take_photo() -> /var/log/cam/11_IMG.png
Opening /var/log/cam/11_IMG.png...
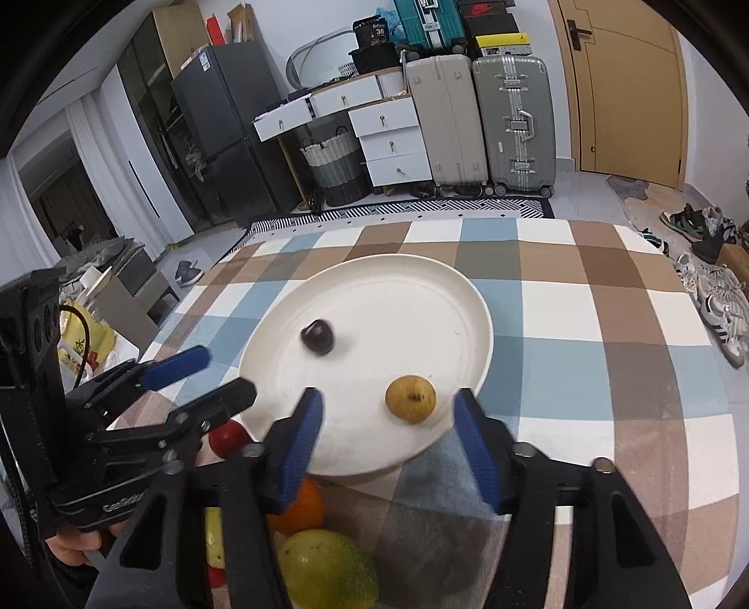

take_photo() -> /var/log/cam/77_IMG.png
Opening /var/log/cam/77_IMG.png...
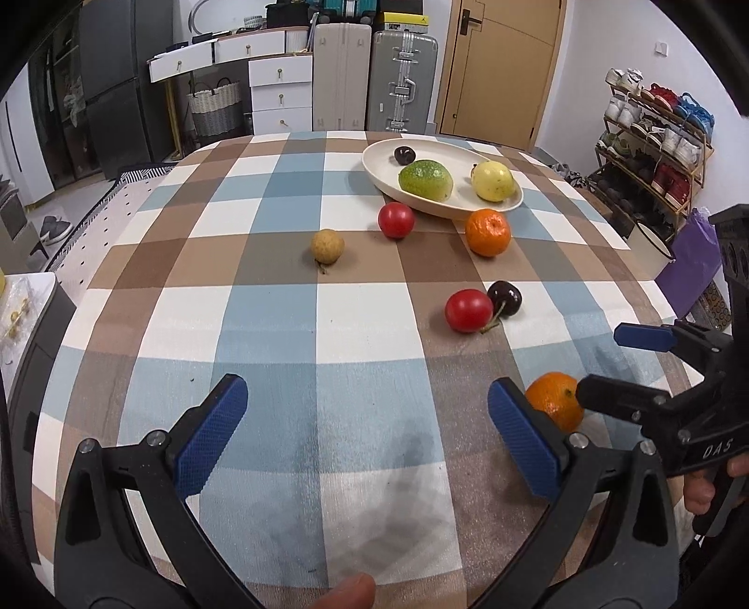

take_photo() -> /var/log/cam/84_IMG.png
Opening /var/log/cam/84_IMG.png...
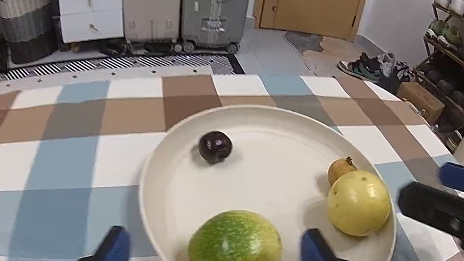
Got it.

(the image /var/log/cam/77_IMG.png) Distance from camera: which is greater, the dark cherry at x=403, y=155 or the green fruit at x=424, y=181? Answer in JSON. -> {"estimate": "dark cherry"}
